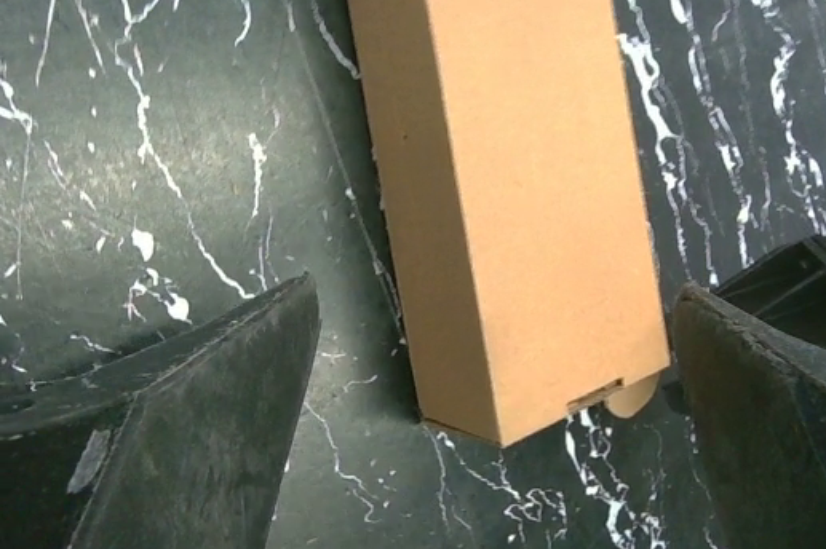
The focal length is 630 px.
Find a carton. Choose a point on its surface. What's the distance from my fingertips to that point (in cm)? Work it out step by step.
Where the fingertips would meet: at (492, 300), depth ~ 14.9 cm
Carton: at (497, 139), depth ~ 20.7 cm
Forward = object depth - fingertip depth = 20.7 - 14.9 = 5.8 cm
Right of the fingertips ~ 0.1 cm
Down from the fingertips ~ -4.6 cm
Total distance = sqrt(forward**2 + right**2 + down**2) = sqrt(5.8**2 + 0.1**2 + (-4.6)**2) = 7.4 cm
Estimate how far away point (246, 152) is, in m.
0.206
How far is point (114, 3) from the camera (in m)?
0.185
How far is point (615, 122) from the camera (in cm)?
24.6
